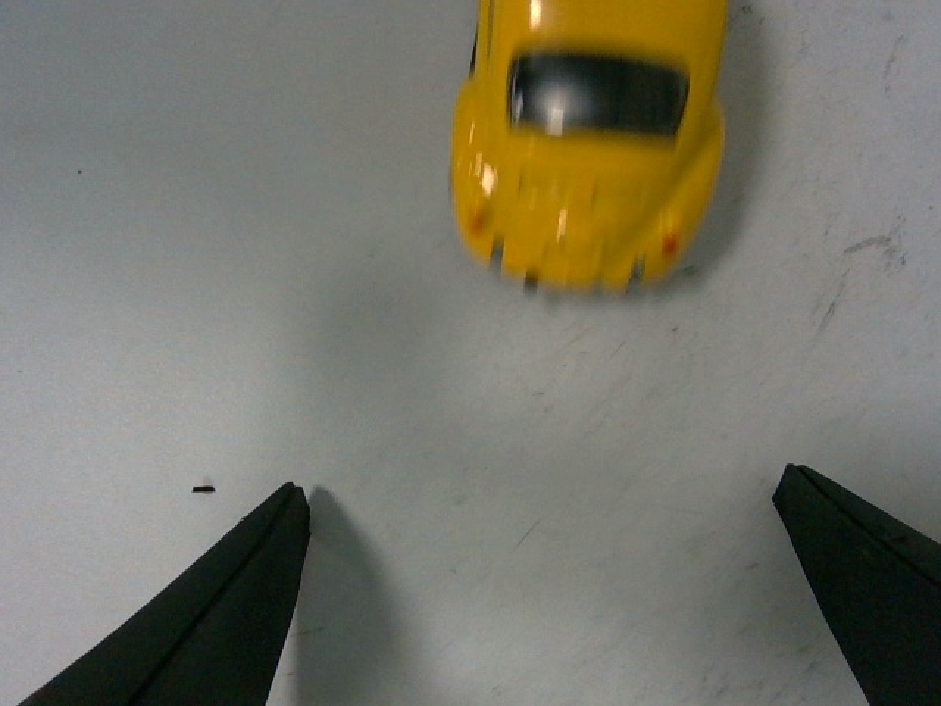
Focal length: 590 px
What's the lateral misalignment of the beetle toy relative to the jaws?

right 0.4 inches

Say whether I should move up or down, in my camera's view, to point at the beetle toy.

up

